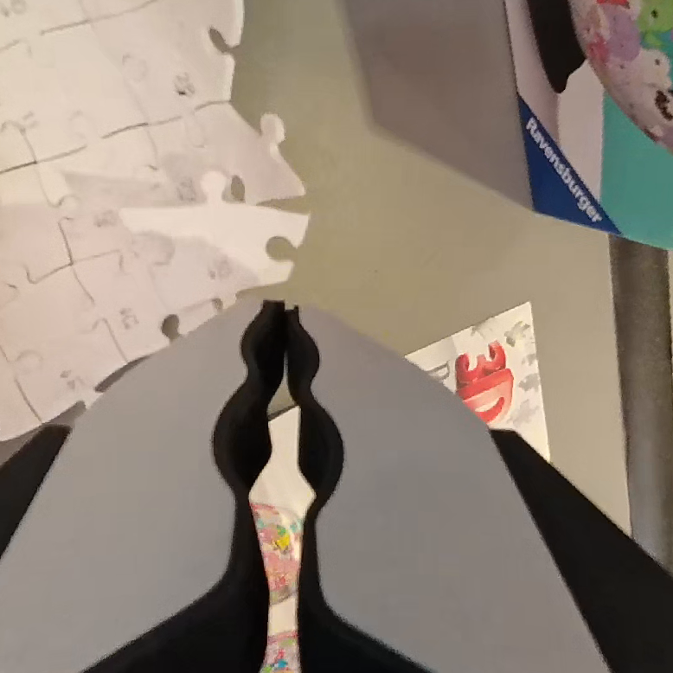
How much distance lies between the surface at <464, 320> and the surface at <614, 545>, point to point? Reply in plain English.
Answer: Estimated: 6.1 inches.
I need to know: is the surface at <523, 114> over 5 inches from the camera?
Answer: Yep
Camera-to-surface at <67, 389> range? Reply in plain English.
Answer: That's 6.2 inches.
